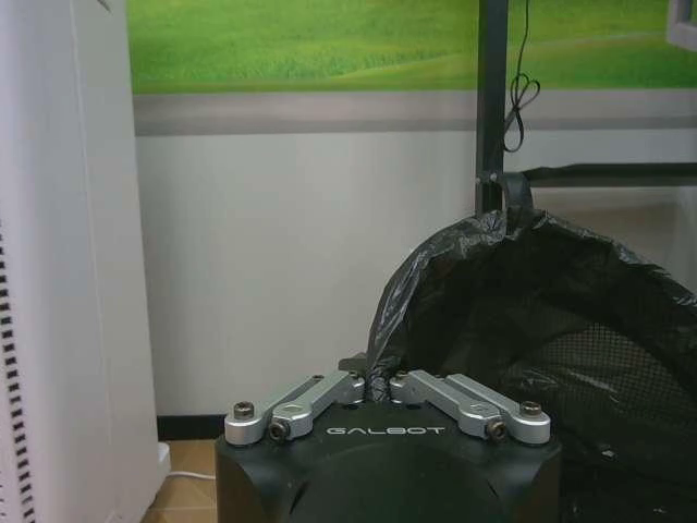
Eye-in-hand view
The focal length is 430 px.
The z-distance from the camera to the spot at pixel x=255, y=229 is 937 millimeters.
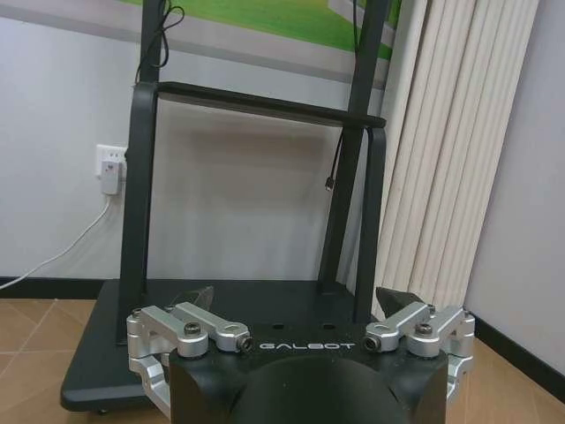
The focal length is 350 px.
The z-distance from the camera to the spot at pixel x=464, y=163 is 979 millimeters.
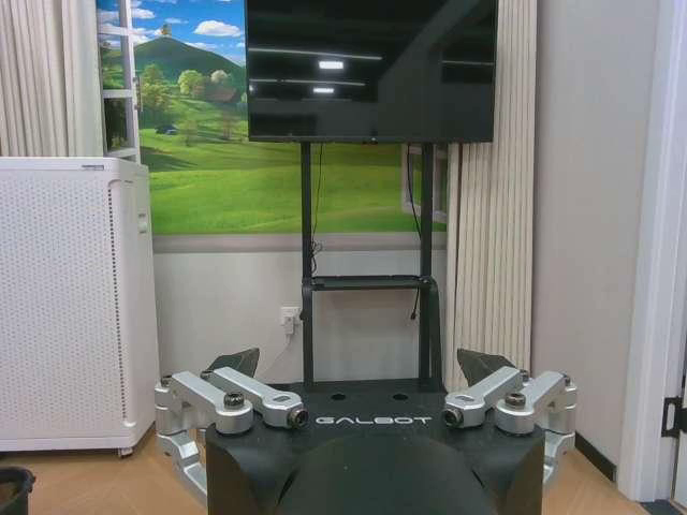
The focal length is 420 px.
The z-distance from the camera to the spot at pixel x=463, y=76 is 1620 millimeters.
